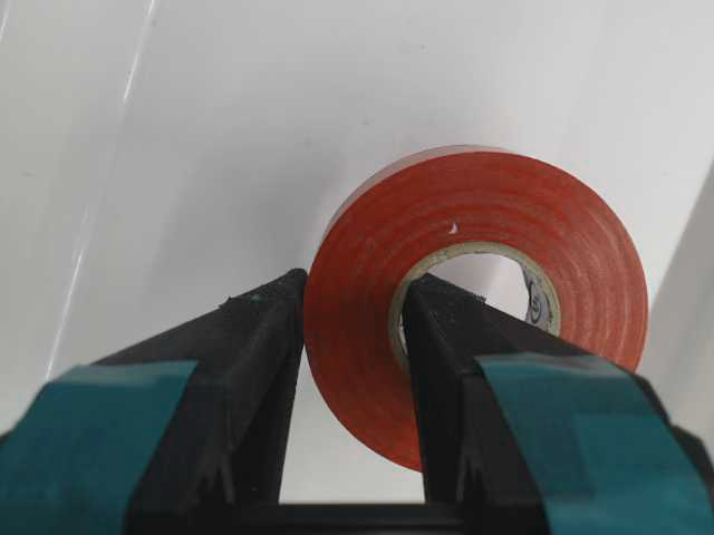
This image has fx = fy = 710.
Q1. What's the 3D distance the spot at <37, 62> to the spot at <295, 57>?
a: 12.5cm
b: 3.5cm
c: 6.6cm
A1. c

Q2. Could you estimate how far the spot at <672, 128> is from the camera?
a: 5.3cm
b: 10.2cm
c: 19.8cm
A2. c

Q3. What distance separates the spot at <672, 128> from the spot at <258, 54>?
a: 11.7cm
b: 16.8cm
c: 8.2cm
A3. a

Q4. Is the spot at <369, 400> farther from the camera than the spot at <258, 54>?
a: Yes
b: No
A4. b

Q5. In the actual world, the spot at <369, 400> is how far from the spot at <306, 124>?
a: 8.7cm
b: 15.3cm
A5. a

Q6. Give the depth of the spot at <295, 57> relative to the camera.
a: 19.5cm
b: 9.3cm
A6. a

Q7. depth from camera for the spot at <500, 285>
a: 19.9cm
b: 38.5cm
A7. a

